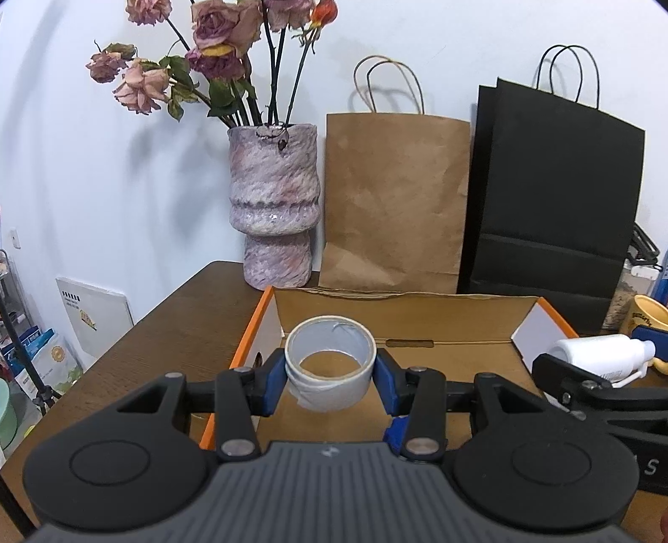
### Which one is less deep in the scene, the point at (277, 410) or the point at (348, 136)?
the point at (277, 410)

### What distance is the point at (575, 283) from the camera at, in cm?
about 35.3cm

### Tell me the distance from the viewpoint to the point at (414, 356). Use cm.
about 34.5cm

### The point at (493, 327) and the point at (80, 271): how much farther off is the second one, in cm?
about 39.9cm

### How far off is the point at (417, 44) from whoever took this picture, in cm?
about 37.3cm

